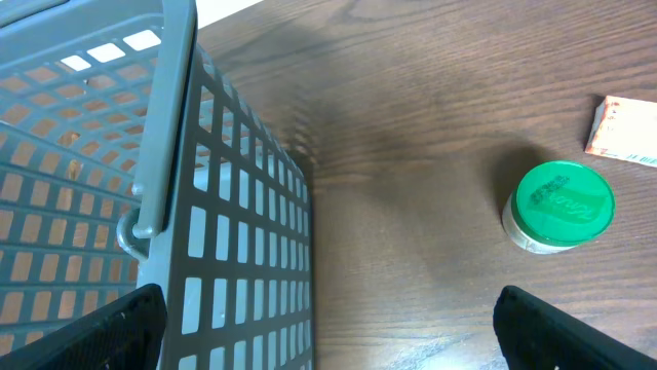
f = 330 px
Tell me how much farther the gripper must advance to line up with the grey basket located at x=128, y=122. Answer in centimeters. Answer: 24.9 centimeters
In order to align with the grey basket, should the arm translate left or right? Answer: left
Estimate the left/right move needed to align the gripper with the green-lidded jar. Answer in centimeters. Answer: right by 17.1 centimeters
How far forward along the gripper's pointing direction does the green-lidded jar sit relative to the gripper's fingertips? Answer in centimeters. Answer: 14.4 centimeters
